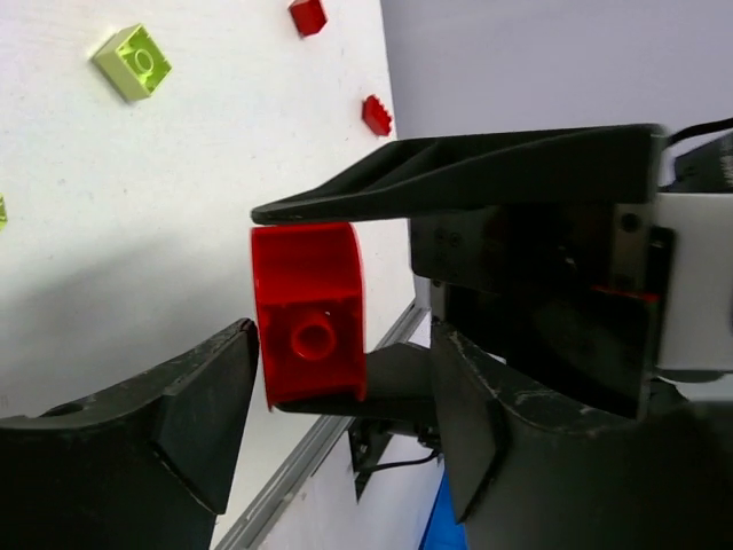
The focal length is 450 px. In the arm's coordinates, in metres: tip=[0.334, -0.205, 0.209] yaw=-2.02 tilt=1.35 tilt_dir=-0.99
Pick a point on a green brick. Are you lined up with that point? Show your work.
Green brick: pixel (131, 60)
Going straight down, the gripper lands at: (2, 327)
Error right in the image ≈ 0.044 m
Error up in the image ≈ 0.164 m
Image right, in the arm's axes = (cos(yaw), sin(yaw)) = (cos(-2.02), sin(-2.02)) = (-0.434, -0.901)
Image up, in the arm's axes = (-sin(yaw), cos(yaw)) = (0.901, -0.434)
Move = error right × image right + error up × image up = 0.044 × (-0.434, -0.901) + 0.164 × (0.901, -0.434) = (0.129, -0.111) m
New position = tip + move = (0.334, -0.205) + (0.129, -0.111) = (0.463, -0.316) m
Length of the move = √(0.129² + (-0.111)²) = 0.170 m
Lined up (within 0.02 m)? 0.170 ≥ 0.02, so no
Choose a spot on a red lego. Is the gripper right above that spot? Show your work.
Red lego: pixel (306, 266)
Going straight down, the gripper lands at: (2, 327)
Error right in the image ≈ -0.019 m, after correcting for the viewing angle (in raw pixels, the point is right of the landing spot)
Error up in the image ≈ 0.020 m
Image right, in the arm's axes = (cos(yaw), sin(yaw)) = (cos(-2.02), sin(-2.02)) = (-0.434, -0.901)
Image up, in the arm's axes = (-sin(yaw), cos(yaw)) = (0.901, -0.434)
Move = error right × image right + error up × image up = -0.019 × (-0.434, -0.901) + 0.020 × (0.901, -0.434) = (0.026, 0.008) m
New position = tip + move = (0.334, -0.205) + (0.026, 0.008) = (0.360, -0.197) m
Length of the move = √(0.026² + 0.008²) = 0.027 m
Lined up (within 0.02 m)? 0.027 ≥ 0.02, so no
